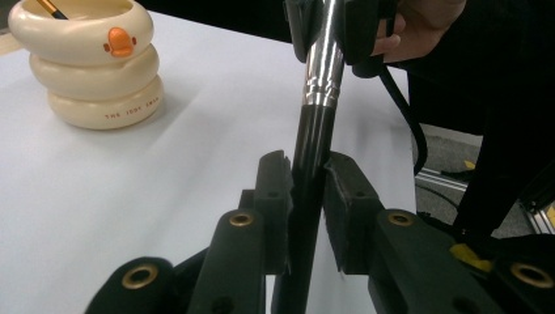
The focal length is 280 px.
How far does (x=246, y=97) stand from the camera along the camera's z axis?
1.120 feet

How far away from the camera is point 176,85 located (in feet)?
1.12

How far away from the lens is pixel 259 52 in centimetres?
43.9

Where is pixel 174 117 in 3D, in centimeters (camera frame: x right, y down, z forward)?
(-10.7, -4.2, 29.8)

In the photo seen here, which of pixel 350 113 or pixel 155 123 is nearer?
pixel 155 123

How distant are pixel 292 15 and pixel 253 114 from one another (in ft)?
0.73

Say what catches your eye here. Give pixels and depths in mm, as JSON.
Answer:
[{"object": "makeup brush", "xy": [318, 98], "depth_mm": 92}]

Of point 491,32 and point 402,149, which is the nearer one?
point 491,32

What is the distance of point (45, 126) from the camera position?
263mm

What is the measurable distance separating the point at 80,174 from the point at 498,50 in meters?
0.37

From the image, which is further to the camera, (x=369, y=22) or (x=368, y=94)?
(x=368, y=94)

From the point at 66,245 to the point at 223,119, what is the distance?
0.17m

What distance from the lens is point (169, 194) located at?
224 millimetres

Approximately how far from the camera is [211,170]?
24.9cm

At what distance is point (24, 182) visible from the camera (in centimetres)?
21.5

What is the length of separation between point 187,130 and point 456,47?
254mm

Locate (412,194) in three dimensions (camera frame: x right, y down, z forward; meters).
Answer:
(0.125, 0.034, 0.257)

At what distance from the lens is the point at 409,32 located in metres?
0.21
